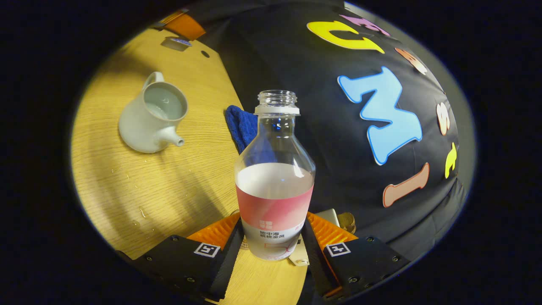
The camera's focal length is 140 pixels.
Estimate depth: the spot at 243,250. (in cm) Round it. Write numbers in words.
seventeen centimetres

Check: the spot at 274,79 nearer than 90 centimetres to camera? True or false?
true

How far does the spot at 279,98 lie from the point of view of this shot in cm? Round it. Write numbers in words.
seven centimetres

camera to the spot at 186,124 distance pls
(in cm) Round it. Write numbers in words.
nineteen centimetres

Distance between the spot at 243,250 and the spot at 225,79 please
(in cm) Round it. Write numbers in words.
fifty-eight centimetres

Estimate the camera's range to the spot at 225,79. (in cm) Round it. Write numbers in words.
forty-two centimetres

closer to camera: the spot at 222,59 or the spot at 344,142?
the spot at 344,142

